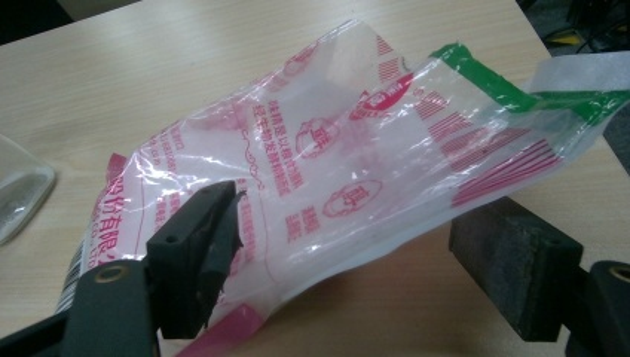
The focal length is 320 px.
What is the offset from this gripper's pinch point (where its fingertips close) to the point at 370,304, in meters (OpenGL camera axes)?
(0.014, -0.044, -0.017)

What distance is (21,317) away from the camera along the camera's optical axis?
173 mm

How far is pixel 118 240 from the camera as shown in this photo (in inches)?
3.92

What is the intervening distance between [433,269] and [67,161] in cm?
28.7

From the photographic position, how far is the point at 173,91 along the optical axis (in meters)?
0.29

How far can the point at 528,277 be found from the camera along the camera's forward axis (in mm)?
67

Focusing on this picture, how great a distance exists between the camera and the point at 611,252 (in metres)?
0.12

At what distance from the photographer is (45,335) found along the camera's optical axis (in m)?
0.06

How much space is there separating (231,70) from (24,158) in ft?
0.55

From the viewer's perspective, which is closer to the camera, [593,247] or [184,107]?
[593,247]

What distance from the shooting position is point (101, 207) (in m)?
0.11

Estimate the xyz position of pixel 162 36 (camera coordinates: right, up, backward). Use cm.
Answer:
(-18.3, 17.1, -38.8)

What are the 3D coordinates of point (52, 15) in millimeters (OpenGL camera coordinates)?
(-908, 564, -1115)

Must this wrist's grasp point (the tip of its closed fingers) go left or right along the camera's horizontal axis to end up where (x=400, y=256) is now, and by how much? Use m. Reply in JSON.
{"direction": "right", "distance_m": 0.028}

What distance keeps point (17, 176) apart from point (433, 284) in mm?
277

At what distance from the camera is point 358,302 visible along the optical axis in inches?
5.14

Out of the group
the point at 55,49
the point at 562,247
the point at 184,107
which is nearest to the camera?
the point at 562,247

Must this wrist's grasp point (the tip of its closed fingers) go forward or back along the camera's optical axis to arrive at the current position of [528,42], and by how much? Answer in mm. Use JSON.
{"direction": "forward", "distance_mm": 88}

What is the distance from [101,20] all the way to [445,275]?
0.62 meters

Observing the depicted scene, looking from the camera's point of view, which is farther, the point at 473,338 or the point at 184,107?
the point at 184,107

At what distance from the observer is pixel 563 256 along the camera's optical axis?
0.208 ft

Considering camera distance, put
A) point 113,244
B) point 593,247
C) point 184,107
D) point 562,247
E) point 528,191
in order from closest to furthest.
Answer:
point 562,247
point 113,244
point 593,247
point 528,191
point 184,107

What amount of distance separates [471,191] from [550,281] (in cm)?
2.3

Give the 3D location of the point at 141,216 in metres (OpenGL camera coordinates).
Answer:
(-0.059, -0.013, -0.111)

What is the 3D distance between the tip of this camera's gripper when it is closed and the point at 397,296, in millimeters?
50

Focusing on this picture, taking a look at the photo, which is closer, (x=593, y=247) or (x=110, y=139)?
(x=593, y=247)

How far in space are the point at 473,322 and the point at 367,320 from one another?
0.124 feet
